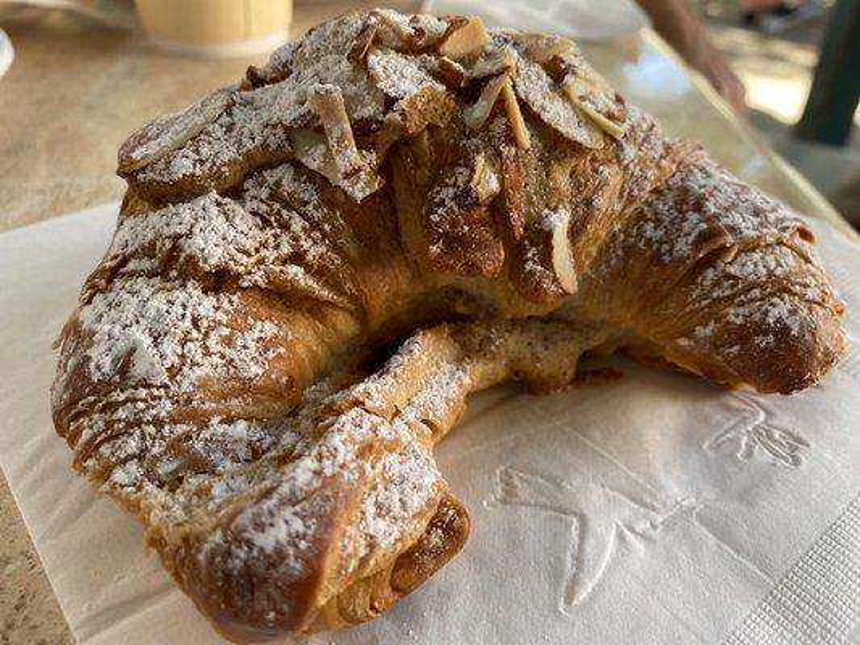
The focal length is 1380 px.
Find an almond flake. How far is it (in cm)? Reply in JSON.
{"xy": [171, 131], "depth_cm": 25.5}
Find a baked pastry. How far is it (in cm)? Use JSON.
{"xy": [394, 300], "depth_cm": 25.9}
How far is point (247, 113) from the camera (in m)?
0.256
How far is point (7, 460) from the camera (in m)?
0.251
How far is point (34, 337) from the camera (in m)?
0.276
